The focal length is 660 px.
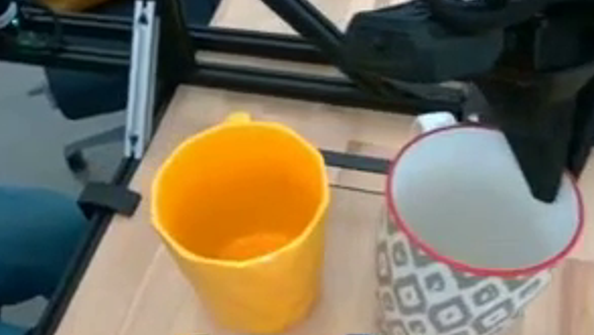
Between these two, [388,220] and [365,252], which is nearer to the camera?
[388,220]

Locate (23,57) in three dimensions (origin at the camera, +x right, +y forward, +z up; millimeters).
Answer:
(-326, 768, 130)

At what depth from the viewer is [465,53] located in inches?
9.33

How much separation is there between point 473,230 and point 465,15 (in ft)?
0.408

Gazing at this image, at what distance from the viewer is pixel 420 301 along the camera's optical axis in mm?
319

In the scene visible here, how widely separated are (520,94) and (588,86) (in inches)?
1.14

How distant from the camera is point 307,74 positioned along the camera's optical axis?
70.2 cm

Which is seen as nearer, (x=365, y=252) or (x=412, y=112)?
(x=365, y=252)

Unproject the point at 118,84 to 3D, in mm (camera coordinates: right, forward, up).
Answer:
(-316, 1151, 145)

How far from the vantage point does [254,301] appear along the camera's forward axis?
33.1 cm

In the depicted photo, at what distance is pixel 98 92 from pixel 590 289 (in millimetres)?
885

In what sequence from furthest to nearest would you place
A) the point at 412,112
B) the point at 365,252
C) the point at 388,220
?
the point at 412,112 → the point at 365,252 → the point at 388,220

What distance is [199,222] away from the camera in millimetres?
359

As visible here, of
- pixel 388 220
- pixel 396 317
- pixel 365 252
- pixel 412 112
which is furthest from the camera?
pixel 412 112

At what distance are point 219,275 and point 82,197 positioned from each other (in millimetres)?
361

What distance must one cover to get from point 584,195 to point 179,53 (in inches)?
15.98

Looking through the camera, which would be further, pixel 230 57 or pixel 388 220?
pixel 230 57

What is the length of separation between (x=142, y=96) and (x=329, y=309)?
35.8 centimetres

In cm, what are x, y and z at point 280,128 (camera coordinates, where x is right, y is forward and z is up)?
(-1.0, 34.5, 1.9)

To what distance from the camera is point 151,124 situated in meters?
0.671

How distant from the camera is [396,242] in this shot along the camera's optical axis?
1.014 feet

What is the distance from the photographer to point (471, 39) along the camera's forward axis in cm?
23.7

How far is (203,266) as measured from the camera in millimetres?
299
